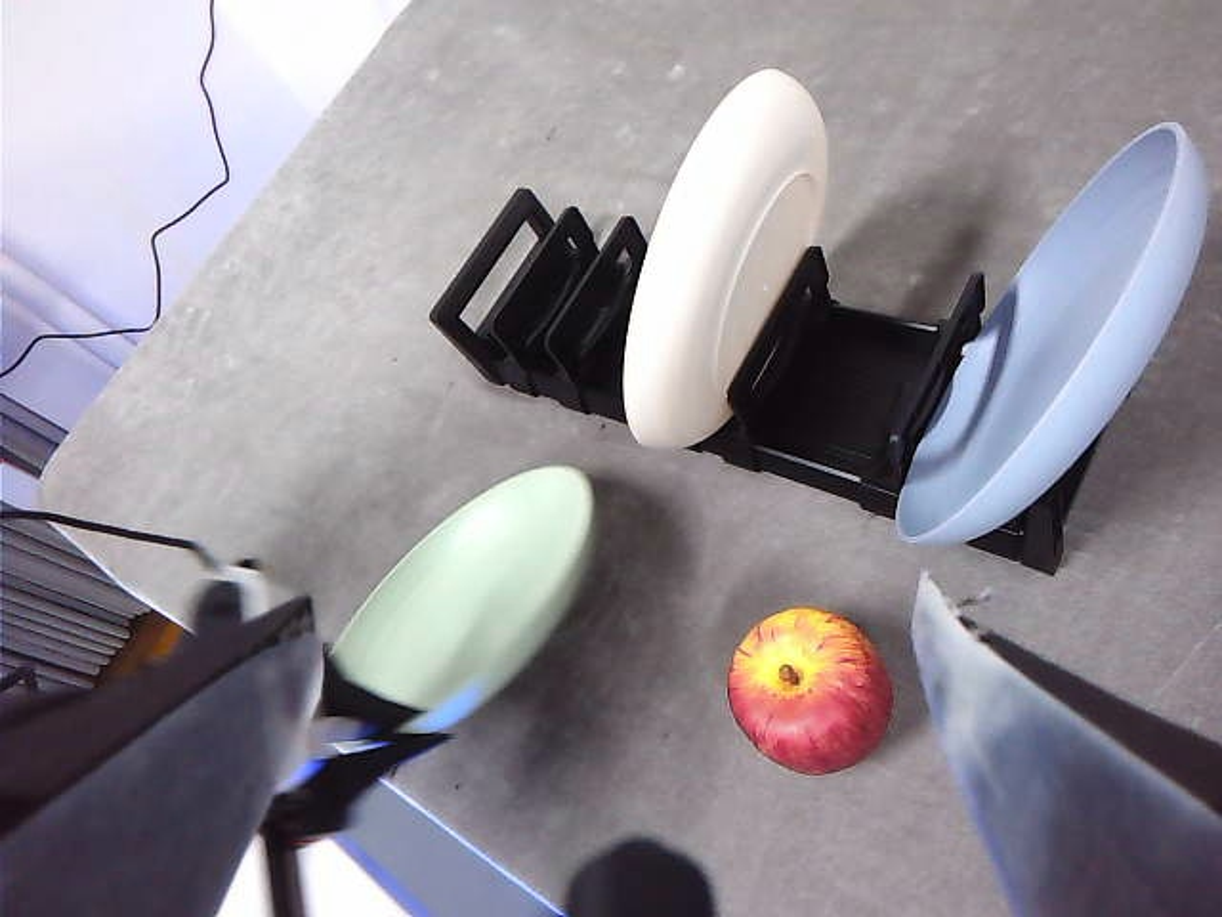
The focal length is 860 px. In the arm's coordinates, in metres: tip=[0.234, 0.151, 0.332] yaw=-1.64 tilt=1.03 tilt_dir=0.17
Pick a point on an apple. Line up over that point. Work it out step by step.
Apple: pixel (808, 692)
Where the gripper would land: (882, 913)
Offset right in the image: about -0.011 m
Offset up in the image: about 0.077 m
Image right, in the arm's axes = (cos(yaw), sin(yaw)) = (cos(-1.64), sin(-1.64)) = (-0.069, -0.998)
Image up, in the arm's axes = (-sin(yaw), cos(yaw)) = (0.998, -0.069)
Move = offset right * image right + offset up * image up = -0.011 * (-0.069, -0.998) + 0.077 * (0.998, -0.069) = (0.078, 0.006) m
Target = tip + move = (0.234, 0.151) + (0.078, 0.006) = (0.312, 0.157) m
Length of the move = sqrt(0.078^2 + 0.006^2) = 0.078 m
Lined up before moving (within 0.02 m)? 0.078 >= 0.02, so no
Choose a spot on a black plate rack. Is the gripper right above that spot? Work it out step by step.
Black plate rack: pixel (837, 386)
Where the gripper would land: (882, 913)
Offset right in the image: about 0.020 m, ignoring height (the point only appears left of the landing spot because of the viewpoint)
Offset up in the image: about 0.276 m
Image right, in the arm's axes = (cos(yaw), sin(yaw)) = (cos(-1.64), sin(-1.64)) = (-0.069, -0.998)
Image up, in the arm's axes = (-sin(yaw), cos(yaw)) = (0.998, -0.069)
Move = offset right * image right + offset up * image up = 0.020 * (-0.069, -0.998) + 0.276 * (0.998, -0.069) = (0.274, -0.039) m
Target = tip + move = (0.234, 0.151) + (0.274, -0.039) = (0.508, 0.112) m
Length of the move = sqrt(0.274^2 + (-0.039)^2) = 0.277 m
Lined up (within 0.02 m)? 0.277 >= 0.02, so no
